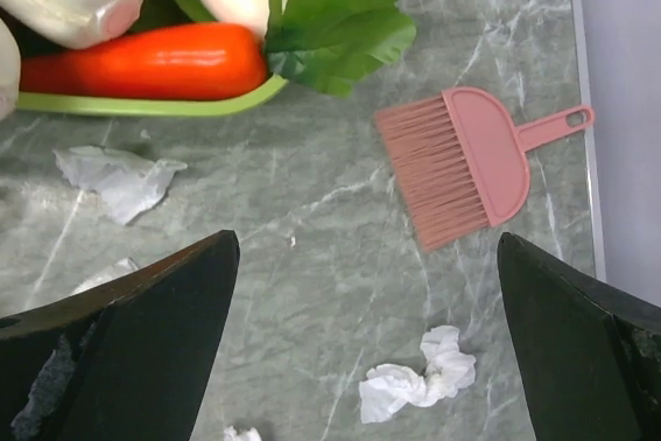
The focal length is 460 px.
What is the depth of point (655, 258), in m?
0.38
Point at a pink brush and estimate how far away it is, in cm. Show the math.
Position in the image: (461, 166)
Edge pixels: (474, 88), (518, 209)
Apparent size = √((518 - 474)² + (209 - 88)²) = 129 px
Actual size ≈ 10.9 cm
Distance from the camera = focal length × actual size / apparent size = 460 × 10.9 / 129 = 38.9 cm
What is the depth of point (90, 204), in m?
0.33
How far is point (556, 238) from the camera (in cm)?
39.8
